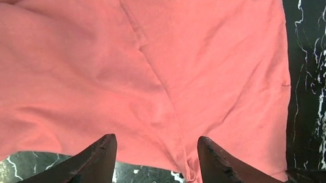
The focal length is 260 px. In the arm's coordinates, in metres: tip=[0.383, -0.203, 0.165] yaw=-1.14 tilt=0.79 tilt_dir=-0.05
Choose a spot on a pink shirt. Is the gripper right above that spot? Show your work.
Pink shirt: pixel (178, 49)
Spot straight below the gripper: (102, 105)
Error right in the picture ≈ 0.094 m
Error up in the picture ≈ 0.060 m
Picture right, in the arm's axes = (cos(yaw), sin(yaw)) = (cos(-1.14), sin(-1.14)) = (0.418, -0.909)
Picture up, in the arm's axes = (-sin(yaw), cos(yaw)) = (0.909, 0.418)
Move = error right × picture right + error up × picture up = 0.094 × (0.418, -0.909) + 0.060 × (0.909, 0.418) = (0.094, -0.060) m
Target = tip + move = (0.383, -0.203) + (0.094, -0.060) = (0.477, -0.263) m
Length of the move = √(0.094² + (-0.060)²) = 0.112 m
Lined up (within 0.02 m)? 0.112 ≥ 0.02, so no
